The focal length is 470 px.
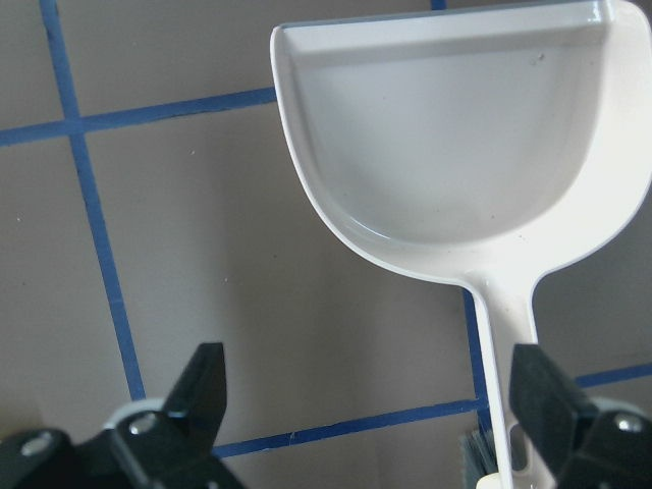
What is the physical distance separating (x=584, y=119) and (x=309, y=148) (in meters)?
0.173

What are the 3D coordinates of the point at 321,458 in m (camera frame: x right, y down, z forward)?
(-0.006, 0.150, 0.328)

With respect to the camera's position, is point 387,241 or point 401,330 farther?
point 401,330

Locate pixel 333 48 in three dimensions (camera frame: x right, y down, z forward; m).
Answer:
(0.002, -0.113, 0.272)

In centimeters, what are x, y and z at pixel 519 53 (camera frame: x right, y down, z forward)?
(11.4, -11.5, 28.5)

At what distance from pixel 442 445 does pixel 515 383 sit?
8.75 inches

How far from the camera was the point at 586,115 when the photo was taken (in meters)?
0.294

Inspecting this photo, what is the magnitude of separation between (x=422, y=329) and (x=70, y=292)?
23.5 cm

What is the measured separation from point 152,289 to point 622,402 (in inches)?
13.46

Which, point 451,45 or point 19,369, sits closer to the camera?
point 451,45

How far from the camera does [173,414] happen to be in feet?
0.340

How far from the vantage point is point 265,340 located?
12.56 inches

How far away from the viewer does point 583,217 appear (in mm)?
287

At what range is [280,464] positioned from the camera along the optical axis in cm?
32.6

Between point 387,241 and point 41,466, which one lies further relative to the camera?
point 387,241

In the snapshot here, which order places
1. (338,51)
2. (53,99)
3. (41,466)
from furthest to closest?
(53,99) → (338,51) → (41,466)

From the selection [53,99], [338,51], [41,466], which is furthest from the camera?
[53,99]

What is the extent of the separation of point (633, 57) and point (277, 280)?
0.255 meters

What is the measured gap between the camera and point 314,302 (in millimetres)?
320

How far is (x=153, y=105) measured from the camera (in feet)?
0.976

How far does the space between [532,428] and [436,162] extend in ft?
0.656

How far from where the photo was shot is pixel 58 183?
296 millimetres

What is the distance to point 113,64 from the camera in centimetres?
29.7
